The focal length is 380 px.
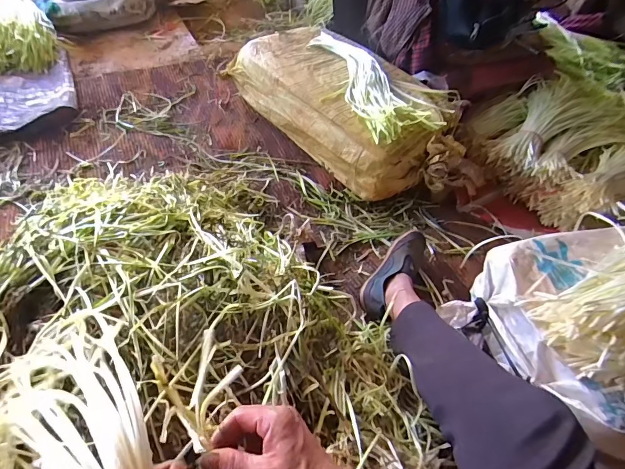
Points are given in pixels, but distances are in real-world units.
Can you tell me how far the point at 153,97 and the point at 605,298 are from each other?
132.4 cm

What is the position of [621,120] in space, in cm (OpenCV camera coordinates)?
(84.8, -31.6, 112.5)

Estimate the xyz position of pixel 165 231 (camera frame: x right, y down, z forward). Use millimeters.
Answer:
(-273, -6, 676)

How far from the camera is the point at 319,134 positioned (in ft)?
3.443

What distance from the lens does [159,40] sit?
1517mm

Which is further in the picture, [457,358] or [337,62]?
[337,62]

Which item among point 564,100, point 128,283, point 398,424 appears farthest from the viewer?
point 564,100

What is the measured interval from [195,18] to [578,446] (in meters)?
1.932

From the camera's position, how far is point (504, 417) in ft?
1.571

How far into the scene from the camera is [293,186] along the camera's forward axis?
3.520 ft

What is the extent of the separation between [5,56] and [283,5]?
1.207 metres

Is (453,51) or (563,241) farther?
(453,51)

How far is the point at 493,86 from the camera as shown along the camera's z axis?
1260 millimetres

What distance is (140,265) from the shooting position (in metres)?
0.599

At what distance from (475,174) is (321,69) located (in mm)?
564

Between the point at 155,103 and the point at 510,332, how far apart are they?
1.223 meters

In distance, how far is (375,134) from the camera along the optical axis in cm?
98.2

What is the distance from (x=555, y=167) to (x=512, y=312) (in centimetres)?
52.4

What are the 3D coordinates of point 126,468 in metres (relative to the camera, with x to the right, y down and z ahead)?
(-0.132, 0.165, 0.255)

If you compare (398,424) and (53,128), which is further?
(53,128)

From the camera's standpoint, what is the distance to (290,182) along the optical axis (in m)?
1.079

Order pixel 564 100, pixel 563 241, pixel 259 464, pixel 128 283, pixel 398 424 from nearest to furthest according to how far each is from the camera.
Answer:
pixel 259 464 < pixel 128 283 < pixel 398 424 < pixel 563 241 < pixel 564 100

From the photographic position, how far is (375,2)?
1.196 m
